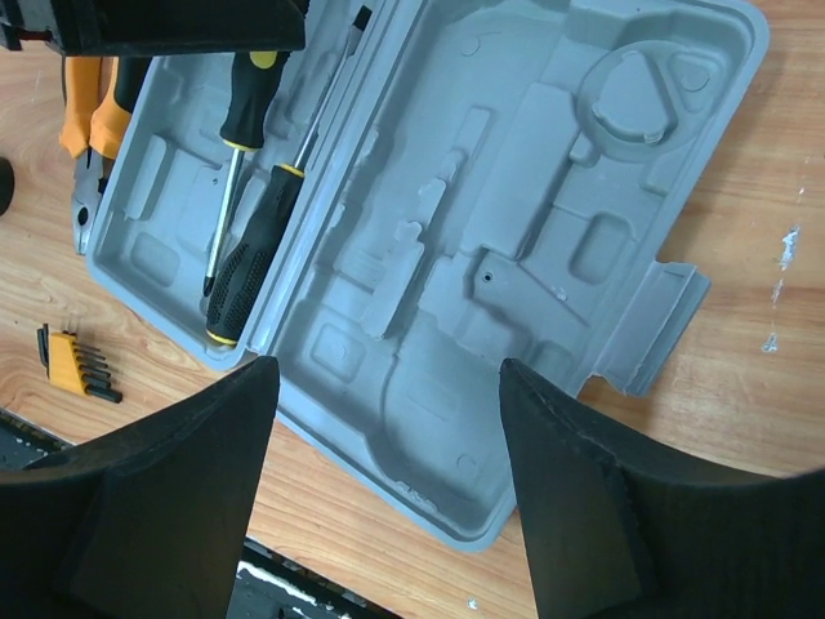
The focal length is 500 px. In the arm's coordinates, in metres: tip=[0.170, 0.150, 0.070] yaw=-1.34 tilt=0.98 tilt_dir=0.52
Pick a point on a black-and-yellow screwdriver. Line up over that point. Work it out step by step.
Black-and-yellow screwdriver: at (239, 284)
Going straight down, the gripper lands at: (447, 362)
Offset right in the picture ≈ -0.087 m
Offset up in the picture ≈ 0.033 m
Picture right, in the arm's axes = (cos(yaw), sin(yaw)) = (cos(-1.34), sin(-1.34)) = (0.229, -0.973)
Picture up, in the arm's axes = (-sin(yaw), cos(yaw)) = (0.973, 0.229)
Move = offset right · picture right + offset up · picture up = -0.087 · (0.229, -0.973) + 0.033 · (0.973, 0.229) = (0.012, 0.092) m
Goal = tip + move = (0.170, 0.150) + (0.012, 0.092) = (0.182, 0.242) m
Distance to move = √(0.012² + 0.092²) = 0.093 m
Lined up before the move (within 0.02 m)? 0.093 ≥ 0.02, so no
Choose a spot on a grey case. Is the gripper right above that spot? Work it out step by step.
Grey case: at (513, 148)
Going straight down, the gripper lands at: (447, 362)
Offset right in the picture ≈ 0.030 m
Offset up in the picture ≈ 0.079 m
Picture right, in the arm's axes = (cos(yaw), sin(yaw)) = (cos(-1.34), sin(-1.34)) = (0.229, -0.973)
Picture up, in the arm's axes = (-sin(yaw), cos(yaw)) = (0.973, 0.229)
Move = offset right · picture right + offset up · picture up = 0.030 · (0.229, -0.973) + 0.079 · (0.973, 0.229) = (0.084, -0.011) m
Goal = tip + move = (0.170, 0.150) + (0.084, -0.011) = (0.254, 0.139) m
Distance to move = √(0.084² + (-0.011)²) = 0.085 m
Lined up (within 0.02 m)? 0.085 ≥ 0.02, so no
